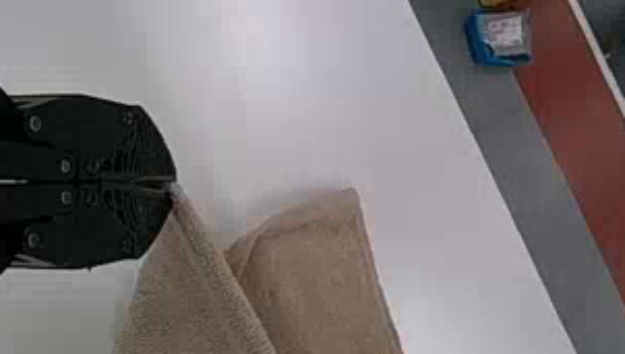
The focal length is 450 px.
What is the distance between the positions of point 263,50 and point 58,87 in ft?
0.493

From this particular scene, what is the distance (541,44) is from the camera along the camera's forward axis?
224.5 centimetres

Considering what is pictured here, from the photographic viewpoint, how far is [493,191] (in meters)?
0.456

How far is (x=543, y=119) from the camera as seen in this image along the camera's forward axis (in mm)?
2072

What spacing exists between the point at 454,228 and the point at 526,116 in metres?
1.822

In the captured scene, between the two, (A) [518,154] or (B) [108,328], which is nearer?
(B) [108,328]

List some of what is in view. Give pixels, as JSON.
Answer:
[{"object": "towel", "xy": [214, 338]}]

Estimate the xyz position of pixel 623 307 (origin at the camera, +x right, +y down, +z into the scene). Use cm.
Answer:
(143.5, 60.1, 201.4)

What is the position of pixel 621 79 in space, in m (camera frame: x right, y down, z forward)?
(1.855, -0.584, 2.632)

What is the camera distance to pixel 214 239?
300 mm

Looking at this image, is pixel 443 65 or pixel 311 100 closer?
pixel 311 100

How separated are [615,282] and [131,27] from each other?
2.381 meters

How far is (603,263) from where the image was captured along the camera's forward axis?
202.0cm

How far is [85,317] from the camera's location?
0.252m

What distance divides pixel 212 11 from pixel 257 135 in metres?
0.102

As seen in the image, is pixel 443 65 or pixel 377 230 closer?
pixel 377 230

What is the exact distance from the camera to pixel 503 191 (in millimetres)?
1785

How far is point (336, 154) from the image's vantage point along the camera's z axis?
369mm
